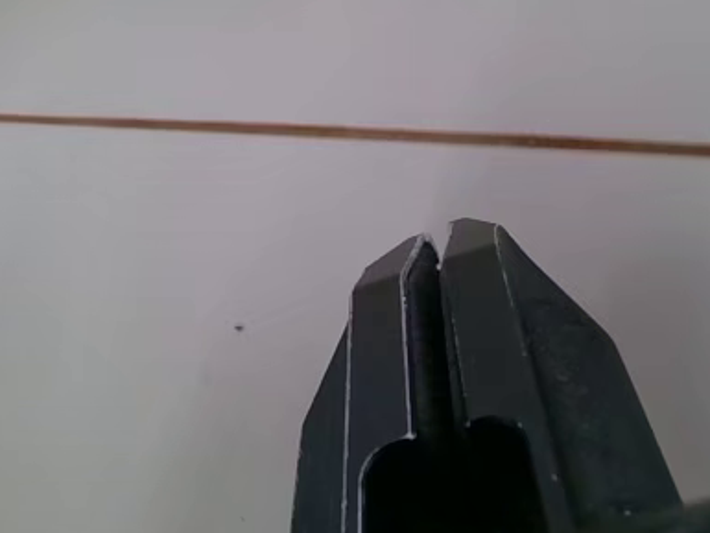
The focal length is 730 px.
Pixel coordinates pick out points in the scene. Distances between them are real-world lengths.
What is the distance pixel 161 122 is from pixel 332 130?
0.173ft

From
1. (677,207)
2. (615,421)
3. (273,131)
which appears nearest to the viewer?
(615,421)

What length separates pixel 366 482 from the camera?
2.51 inches

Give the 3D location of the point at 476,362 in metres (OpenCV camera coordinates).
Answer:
(0.011, 0.009, 0.068)

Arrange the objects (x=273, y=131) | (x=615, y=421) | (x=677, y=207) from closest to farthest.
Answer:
(x=615, y=421) < (x=677, y=207) < (x=273, y=131)

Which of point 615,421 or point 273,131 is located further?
point 273,131

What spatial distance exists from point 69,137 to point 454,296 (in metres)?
0.16

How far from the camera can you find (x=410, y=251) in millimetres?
89

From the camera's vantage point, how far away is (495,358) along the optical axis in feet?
0.22

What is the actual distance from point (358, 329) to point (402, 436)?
17 millimetres

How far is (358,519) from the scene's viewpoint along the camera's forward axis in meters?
0.06

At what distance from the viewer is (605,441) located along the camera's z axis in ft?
0.20

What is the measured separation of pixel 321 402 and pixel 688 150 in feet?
0.28

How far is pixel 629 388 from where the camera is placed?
0.07 meters

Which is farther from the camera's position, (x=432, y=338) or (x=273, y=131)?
(x=273, y=131)

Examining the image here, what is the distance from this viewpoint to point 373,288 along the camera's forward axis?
0.270ft

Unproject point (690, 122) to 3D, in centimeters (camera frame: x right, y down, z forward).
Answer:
(6.1, -2.6, 12.8)

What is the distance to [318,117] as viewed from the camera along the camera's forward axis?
166mm

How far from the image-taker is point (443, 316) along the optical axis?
0.253ft

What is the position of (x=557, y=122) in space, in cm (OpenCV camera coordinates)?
(3.9, -2.8, 13.9)

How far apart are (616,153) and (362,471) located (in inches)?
3.54
